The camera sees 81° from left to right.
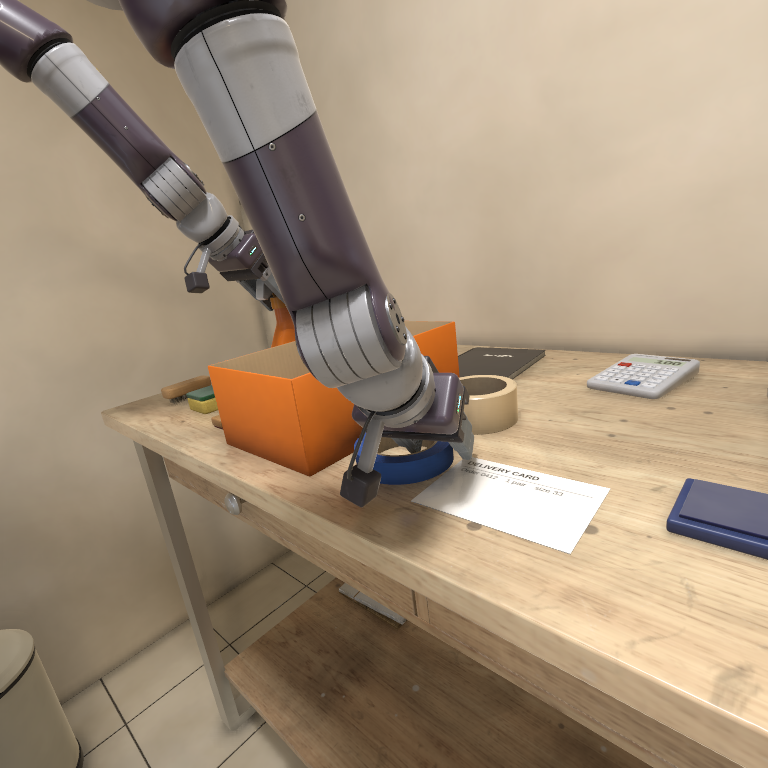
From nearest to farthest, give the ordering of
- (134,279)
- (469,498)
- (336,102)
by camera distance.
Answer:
(469,498) → (336,102) → (134,279)

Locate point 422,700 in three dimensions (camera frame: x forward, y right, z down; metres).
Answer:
(0.943, 0.081, 0.668)

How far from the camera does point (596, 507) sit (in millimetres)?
384

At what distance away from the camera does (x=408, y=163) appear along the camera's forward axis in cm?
99.9

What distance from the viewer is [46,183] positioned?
110.4 centimetres

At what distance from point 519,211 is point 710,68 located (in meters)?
0.33

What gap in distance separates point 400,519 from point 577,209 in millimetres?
669

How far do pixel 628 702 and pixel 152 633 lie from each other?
1.58 metres

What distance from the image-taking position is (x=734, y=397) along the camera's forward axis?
0.57 m

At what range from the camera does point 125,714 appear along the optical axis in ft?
3.92

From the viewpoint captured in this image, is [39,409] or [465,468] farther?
[39,409]

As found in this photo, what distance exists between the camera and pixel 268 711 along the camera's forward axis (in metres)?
0.96

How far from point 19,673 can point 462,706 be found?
0.92 meters

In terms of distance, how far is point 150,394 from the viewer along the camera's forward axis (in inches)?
52.57

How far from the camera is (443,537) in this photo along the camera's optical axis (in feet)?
1.22

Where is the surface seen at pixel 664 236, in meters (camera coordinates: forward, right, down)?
(0.720, 0.452, -0.238)

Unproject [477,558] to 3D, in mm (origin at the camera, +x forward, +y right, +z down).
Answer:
(343, 72, 134)

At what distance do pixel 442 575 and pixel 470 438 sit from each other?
163 millimetres

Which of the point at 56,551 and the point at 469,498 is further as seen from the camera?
the point at 56,551

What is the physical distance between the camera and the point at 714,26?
2.005 ft

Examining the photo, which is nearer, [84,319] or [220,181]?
[84,319]

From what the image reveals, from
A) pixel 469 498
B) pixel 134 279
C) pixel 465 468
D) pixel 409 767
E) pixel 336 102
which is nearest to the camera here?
pixel 469 498

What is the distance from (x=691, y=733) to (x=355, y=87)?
47.34 inches
